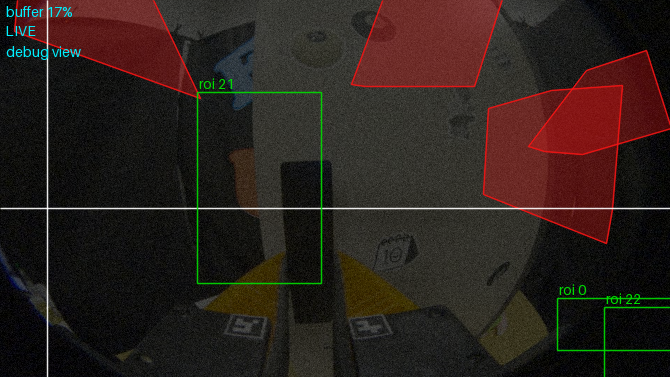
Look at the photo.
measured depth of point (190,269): 85.5 cm
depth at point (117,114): 55.0 cm
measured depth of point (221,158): 81.1 cm
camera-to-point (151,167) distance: 71.9 cm
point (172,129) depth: 79.4 cm
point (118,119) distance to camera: 55.6 cm
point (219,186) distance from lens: 81.5 cm
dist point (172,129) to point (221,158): 31.0 cm
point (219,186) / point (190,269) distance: 49.4 cm
